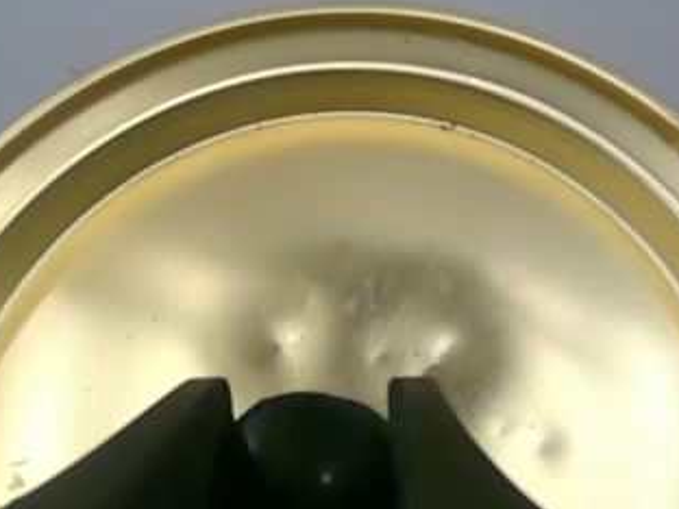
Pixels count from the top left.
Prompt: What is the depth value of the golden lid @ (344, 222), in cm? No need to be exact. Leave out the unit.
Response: 16

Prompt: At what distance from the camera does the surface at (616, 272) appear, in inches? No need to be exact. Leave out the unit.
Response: 6

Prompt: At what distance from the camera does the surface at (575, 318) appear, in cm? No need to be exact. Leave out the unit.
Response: 14

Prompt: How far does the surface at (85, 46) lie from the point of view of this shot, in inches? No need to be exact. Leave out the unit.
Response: 16

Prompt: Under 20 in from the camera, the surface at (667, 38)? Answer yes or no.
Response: yes

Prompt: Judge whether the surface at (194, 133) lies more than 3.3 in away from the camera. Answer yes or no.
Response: yes

